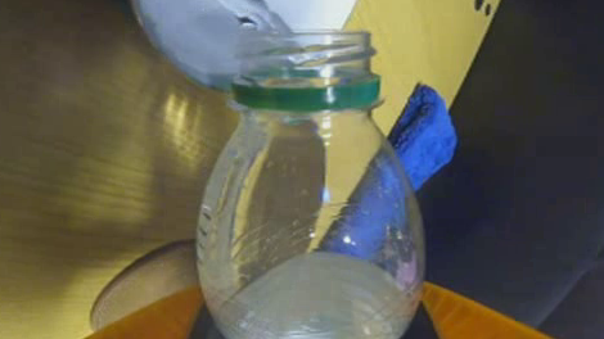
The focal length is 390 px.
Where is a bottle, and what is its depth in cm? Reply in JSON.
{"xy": [312, 230], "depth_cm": 9.1}
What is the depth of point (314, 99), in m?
0.084
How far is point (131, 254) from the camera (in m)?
0.170
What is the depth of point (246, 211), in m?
0.093
